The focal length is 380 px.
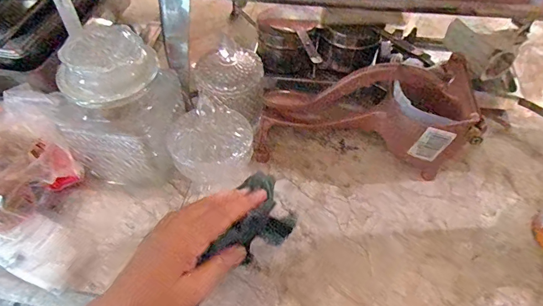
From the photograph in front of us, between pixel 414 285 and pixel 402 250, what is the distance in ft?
0.12

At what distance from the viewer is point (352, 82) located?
43.8 centimetres

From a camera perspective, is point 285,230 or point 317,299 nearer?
point 285,230

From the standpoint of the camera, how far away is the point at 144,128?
15.12 inches

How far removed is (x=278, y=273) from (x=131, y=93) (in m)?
0.23

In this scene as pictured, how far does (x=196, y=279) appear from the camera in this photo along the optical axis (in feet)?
0.98

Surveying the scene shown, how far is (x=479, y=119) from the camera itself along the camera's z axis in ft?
1.27

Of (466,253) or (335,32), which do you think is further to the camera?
(335,32)

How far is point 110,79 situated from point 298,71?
0.30 meters

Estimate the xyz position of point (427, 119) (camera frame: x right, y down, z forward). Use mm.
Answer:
(171, -36, 438)

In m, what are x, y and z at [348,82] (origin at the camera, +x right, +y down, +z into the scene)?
(0.085, -0.078, 0.438)

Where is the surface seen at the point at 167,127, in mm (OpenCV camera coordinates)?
(-119, -29, 426)

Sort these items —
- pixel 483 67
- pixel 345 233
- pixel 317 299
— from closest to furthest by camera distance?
pixel 317 299
pixel 345 233
pixel 483 67

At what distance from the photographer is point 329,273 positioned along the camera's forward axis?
1.279 feet

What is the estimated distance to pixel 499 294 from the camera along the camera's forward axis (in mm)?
382

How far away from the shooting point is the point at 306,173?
473mm

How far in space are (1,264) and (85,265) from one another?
0.282ft

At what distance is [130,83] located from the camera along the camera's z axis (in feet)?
1.20

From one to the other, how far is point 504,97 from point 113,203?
1.747 ft

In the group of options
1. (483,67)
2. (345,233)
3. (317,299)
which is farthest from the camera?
(483,67)

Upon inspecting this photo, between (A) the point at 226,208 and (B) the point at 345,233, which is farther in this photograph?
(B) the point at 345,233

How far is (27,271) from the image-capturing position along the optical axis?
0.37m

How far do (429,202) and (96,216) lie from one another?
38.0cm
